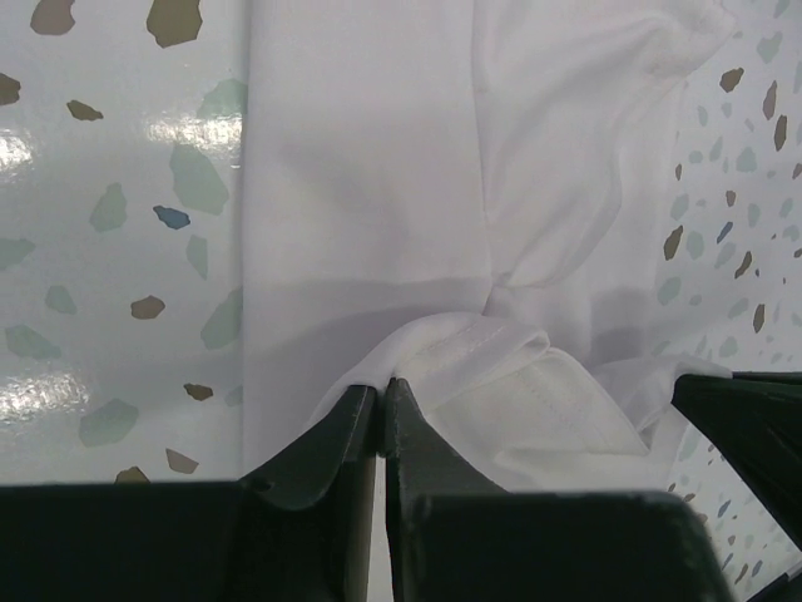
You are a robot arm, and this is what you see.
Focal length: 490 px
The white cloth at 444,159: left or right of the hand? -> right
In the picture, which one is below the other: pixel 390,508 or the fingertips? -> pixel 390,508
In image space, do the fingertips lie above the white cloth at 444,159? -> no
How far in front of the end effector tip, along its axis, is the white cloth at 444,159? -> about 83mm
